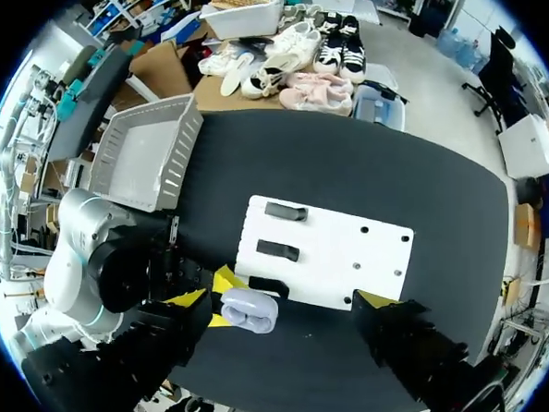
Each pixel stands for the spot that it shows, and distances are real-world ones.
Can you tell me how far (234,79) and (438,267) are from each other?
2.964 ft

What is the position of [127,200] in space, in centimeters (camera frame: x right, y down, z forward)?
(-31.0, -1.7, 32.6)

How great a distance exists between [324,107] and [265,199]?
40.5 cm

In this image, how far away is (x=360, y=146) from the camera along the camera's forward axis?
0.330m

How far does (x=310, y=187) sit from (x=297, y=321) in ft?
0.788

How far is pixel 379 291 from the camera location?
0.273 meters

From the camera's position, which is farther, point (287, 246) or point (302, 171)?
point (302, 171)

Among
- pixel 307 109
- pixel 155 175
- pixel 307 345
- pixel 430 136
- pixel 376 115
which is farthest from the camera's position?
pixel 430 136

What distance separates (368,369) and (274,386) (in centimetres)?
20.0

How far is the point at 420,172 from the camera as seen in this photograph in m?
0.301

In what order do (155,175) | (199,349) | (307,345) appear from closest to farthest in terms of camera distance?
1. (307,345)
2. (199,349)
3. (155,175)

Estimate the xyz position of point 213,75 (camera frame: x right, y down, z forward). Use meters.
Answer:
(-0.283, -0.610, 0.725)

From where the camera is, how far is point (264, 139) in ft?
1.199

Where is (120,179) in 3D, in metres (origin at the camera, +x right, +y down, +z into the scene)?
(-0.447, -0.086, 0.435)

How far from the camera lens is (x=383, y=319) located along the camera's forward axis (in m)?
0.063

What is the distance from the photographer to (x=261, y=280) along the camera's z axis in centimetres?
28.9

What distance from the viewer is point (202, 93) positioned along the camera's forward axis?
0.723 metres

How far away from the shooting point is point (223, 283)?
0.159 meters

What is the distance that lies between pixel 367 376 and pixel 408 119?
4.929 feet

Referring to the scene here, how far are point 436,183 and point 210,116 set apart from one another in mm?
510

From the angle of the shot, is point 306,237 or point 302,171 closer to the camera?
point 306,237

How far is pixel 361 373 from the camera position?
25.2cm

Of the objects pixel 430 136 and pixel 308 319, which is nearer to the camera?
pixel 308 319
